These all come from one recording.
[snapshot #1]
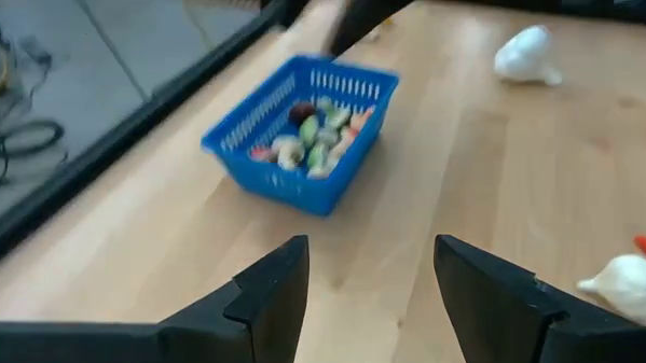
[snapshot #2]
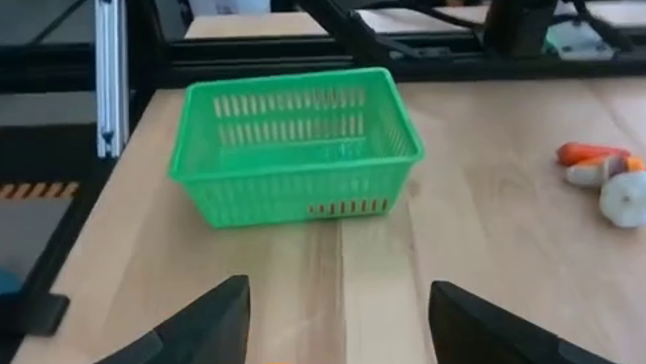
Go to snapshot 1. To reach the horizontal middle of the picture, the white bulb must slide left.
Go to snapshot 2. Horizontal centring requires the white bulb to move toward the left.
